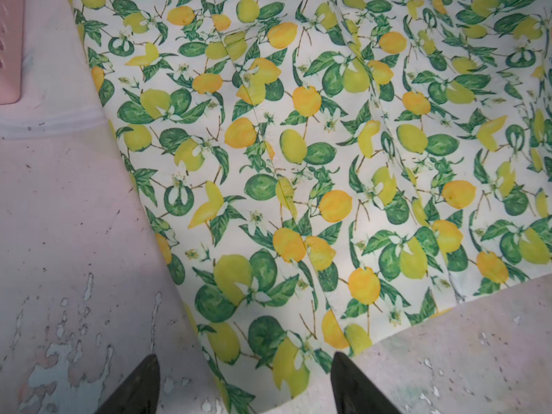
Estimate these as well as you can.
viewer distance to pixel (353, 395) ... 72 mm
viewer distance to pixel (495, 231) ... 190 mm
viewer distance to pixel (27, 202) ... 140 mm
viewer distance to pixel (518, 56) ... 239 mm
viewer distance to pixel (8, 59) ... 154 mm
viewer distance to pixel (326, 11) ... 206 mm
